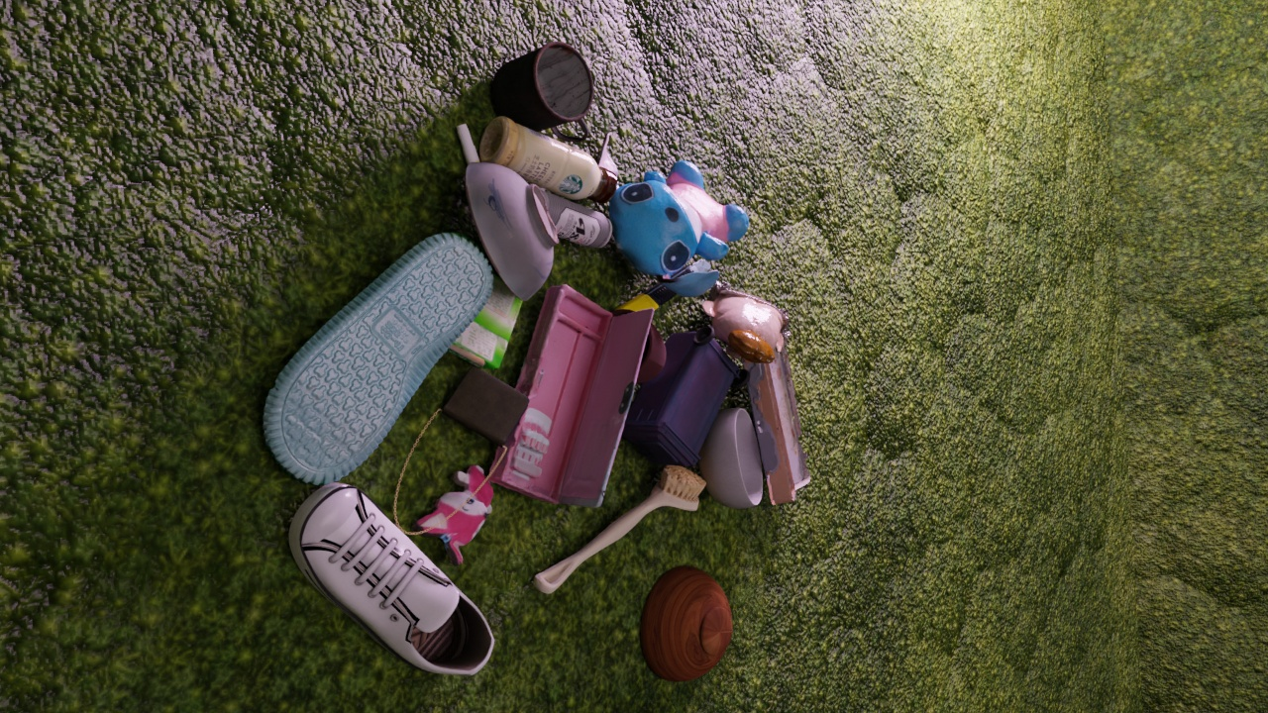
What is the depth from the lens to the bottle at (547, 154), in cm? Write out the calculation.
Opposite edges: (483, 134), (614, 191)
Physical span across the line of sight ≈ 16.0 cm
Apparent span = √((614 - 483)² + (191 - 134)²) = 143 px
Focal length ≈ 910 px
Distance from the camera = focal length × physical span / apparent span = 910 × 16.0 / 143 = 101.8 cm
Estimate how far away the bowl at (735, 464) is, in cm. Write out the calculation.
Opposite edges: (725, 409), (743, 509)
Physical span across the line of sight ≈ 13.5 cm
Apparent span = √((743 - 725)² + (509 - 409)²) = 102 px
Distance from the camera = focal length × physical span / apparent span = 910 × 13.5 / 102 = 120.4 cm
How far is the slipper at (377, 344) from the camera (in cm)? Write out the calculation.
Opposite edges: (465, 238), (283, 467)
Physical span across the line of sight ≈ 27.6 cm
Apparent span = √((465 - 283)² + (467 - 238)²) = 293 px
Distance from the camera = focal length × physical span / apparent span = 910 × 27.6 / 293 = 85.7 cm
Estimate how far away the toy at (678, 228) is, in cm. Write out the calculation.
Opposite edges: (615, 187), (717, 279)
Physical span across the line of sight ≈ 17.1 cm
Apparent span = √((717 - 615)² + (279 - 187)²) = 137 px
Distance from the camera = focal length × physical span / apparent span = 910 × 17.1 / 137 = 113.6 cm
